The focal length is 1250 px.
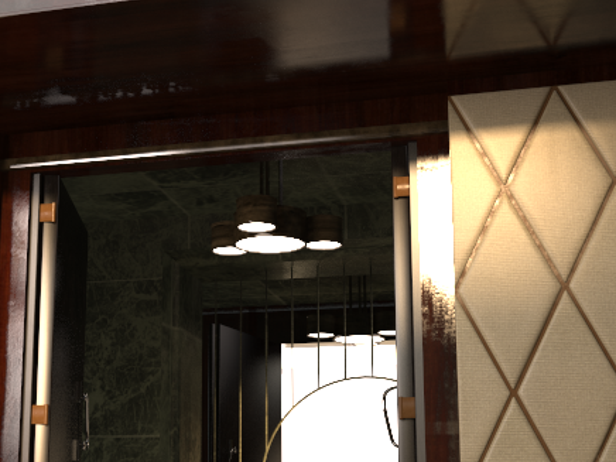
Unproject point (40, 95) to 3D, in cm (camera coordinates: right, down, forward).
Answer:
(-83, -43, 386)

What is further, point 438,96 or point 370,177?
point 370,177

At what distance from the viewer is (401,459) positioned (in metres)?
3.72

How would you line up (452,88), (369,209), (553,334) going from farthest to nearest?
(369,209), (452,88), (553,334)

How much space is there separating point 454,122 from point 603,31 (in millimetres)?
489

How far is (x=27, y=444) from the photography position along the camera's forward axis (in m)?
3.93

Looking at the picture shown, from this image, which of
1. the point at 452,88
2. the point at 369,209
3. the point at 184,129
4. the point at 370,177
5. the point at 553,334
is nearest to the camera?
the point at 553,334

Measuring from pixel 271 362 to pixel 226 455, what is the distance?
0.47 m

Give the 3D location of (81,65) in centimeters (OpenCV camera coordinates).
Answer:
(-66, -49, 364)

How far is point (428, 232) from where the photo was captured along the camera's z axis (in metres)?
3.84

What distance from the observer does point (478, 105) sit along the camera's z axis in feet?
12.3

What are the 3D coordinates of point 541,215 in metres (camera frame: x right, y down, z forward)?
(0.65, -0.04, 3.64)

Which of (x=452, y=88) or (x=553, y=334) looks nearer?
(x=553, y=334)

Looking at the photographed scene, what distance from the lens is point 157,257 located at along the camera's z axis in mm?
5563

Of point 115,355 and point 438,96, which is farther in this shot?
point 115,355

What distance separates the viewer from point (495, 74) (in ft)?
12.5

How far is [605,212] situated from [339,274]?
2.22 metres

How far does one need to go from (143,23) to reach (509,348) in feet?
4.42

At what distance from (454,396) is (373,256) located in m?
1.88

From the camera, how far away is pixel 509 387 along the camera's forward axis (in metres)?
3.55

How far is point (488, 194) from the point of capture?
3.69 metres

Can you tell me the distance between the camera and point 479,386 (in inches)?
140

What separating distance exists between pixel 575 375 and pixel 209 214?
2.40 metres
